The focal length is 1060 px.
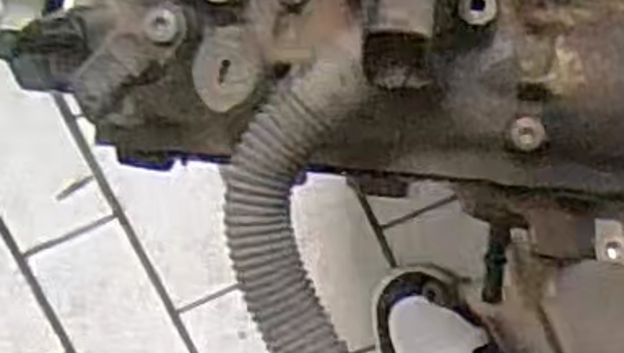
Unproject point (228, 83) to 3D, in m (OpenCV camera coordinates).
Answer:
(-0.029, -0.032, 0.375)

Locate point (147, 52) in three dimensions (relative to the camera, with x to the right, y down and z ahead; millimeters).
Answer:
(-54, -41, 362)

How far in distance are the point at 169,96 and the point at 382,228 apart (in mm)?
580

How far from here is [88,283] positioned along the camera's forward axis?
3.446 feet

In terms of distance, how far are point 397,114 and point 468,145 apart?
30mm

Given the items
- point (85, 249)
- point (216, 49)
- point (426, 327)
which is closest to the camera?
point (216, 49)

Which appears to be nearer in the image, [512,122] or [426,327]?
[512,122]

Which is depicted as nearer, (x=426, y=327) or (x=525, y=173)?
(x=525, y=173)

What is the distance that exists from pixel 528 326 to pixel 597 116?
2.099 feet

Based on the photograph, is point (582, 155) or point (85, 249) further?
point (85, 249)

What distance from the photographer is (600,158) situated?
1.276 feet

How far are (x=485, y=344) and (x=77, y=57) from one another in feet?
2.142

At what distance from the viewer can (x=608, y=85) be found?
1.210ft

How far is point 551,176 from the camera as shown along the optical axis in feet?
1.304

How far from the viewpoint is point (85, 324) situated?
1.055 m

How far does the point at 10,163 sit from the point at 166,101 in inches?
24.69

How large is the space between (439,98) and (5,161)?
27.59 inches

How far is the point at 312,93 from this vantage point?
342 mm

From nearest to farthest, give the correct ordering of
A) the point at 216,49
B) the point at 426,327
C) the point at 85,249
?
the point at 216,49, the point at 426,327, the point at 85,249

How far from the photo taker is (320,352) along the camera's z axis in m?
0.355

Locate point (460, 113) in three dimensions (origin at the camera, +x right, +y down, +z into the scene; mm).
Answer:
(53, -23, 379)

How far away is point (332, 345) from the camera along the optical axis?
1.171ft

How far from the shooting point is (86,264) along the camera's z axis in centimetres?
105.1
